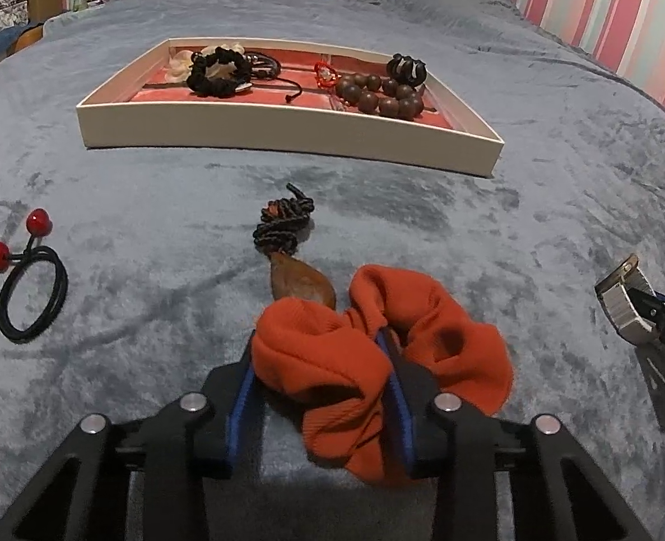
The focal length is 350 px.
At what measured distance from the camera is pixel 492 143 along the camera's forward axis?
0.238 meters

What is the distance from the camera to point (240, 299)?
0.474 ft

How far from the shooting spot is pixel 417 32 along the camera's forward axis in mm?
809

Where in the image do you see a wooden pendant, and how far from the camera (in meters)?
(301, 280), 0.147 meters

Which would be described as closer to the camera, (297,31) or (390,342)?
(390,342)

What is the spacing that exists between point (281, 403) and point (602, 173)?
441 mm

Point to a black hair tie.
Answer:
(32, 294)

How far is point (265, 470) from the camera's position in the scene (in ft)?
0.337

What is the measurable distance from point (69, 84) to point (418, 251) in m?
0.439

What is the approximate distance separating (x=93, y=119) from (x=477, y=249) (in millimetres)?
276

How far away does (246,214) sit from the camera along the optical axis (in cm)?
17.9

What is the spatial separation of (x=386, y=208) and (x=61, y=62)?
22.69 inches

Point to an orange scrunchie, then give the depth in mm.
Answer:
[373,356], 95 mm

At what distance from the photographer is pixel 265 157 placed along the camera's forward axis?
22.0 cm

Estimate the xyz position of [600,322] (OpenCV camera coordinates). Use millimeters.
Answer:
(183, 39, 181)

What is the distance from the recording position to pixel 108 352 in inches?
4.52

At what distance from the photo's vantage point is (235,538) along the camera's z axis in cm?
8.4

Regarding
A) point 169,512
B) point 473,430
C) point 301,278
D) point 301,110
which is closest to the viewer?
point 169,512

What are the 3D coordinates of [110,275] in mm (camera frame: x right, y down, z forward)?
(-103, 4, 138)
